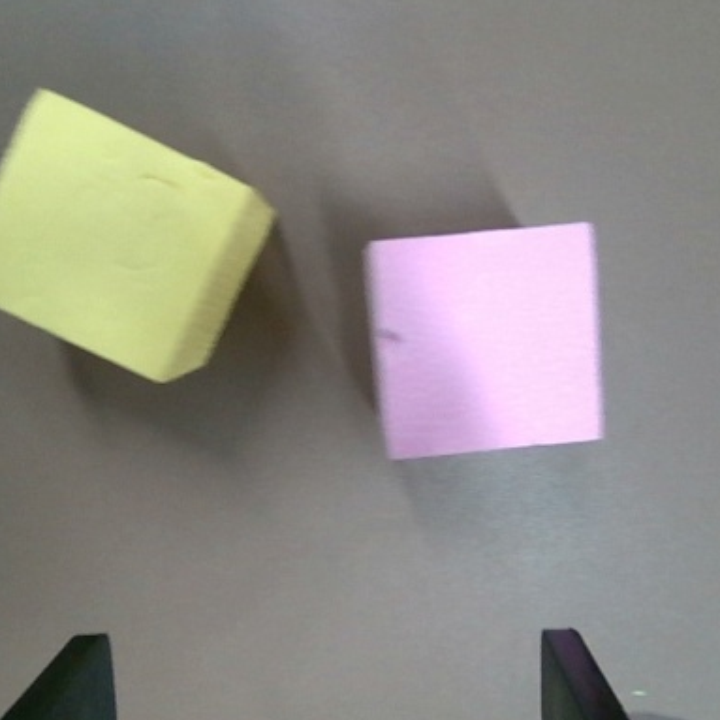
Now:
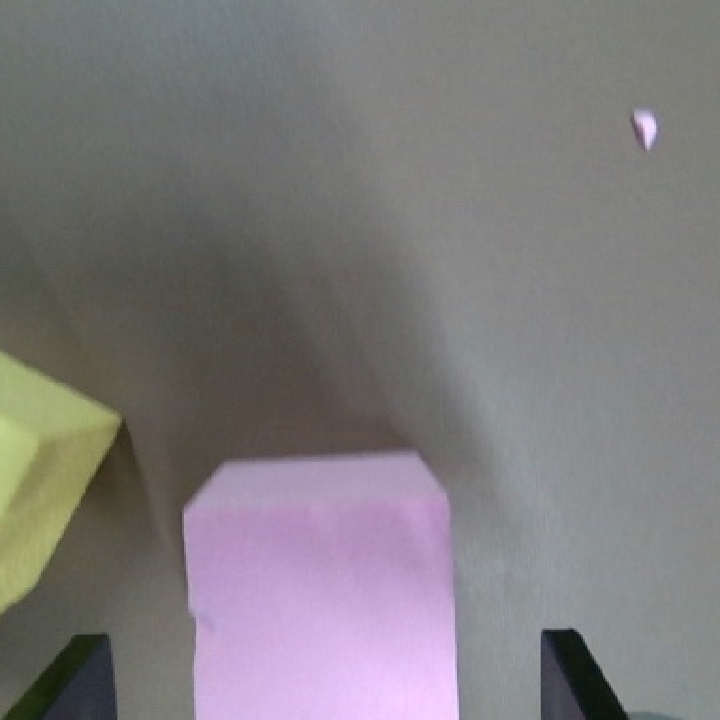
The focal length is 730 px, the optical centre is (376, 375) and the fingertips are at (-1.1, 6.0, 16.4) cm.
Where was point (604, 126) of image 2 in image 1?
out of view
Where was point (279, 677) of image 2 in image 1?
[453, 379]
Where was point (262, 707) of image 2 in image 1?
[439, 404]
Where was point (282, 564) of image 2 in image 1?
[454, 286]
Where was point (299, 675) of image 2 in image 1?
[470, 378]
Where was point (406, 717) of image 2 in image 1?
[557, 412]
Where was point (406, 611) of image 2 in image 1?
[557, 325]
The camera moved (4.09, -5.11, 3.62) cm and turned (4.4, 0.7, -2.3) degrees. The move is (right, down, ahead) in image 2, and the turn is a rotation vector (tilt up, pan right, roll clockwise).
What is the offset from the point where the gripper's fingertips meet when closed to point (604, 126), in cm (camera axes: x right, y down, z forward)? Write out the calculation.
Same point in image 1: out of view, so can't triangulate
Estimated depth: about 22.1 cm
Right of the camera = (x - centre x) * depth / focal length = (604 - 376) * 22.1 / 730 = 6.9 cm
Down from the camera = (y - centre y) * depth / focal length = (126 - 375) * 22.1 / 730 = -7.5 cm
From the fingertips = (right, down, depth) - fingertips = (6.9, -7.5, 22.1) - (-1.1, 6.0, 16.4) = (8.0, -13.5, 5.7) cm
Between the fingers? no
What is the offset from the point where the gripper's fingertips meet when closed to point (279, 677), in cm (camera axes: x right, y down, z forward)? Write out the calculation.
Same point in image 1: (453, 379)
Lens distortion: small
With the camera's turn undone = (453, 379) rotated by (-4.4, -0.7, 2.3) degrees = (443, 438)
Shift in y = 438 - 677 = -239 px
Pixels from centre = 438 - 375 = 63 px
Depth = (focal length * move down - pixels from centre * move ahead) / shift = (730 * (-5.11) - 63 * 3.62) / (-239) = (-3730.3 - 228.06) / (-239) = -3958.36 / (-239) = 16.6 cm
Right of the camera = (x - centre x) * depth / focal length = (279 - 376) * 16.6 / 730 = -2.2 cm
Down from the camera = (y - centre y) * depth / focal length = (677 - 375) * 16.6 / 730 = 6.9 cm
From the fingertips = (right, down, depth) - fingertips = (-2.2, 6.9, 16.6) - (-1.1, 6.0, 16.4) = (-1.1, 0.9, 0.2) cm
Between the fingers? yes
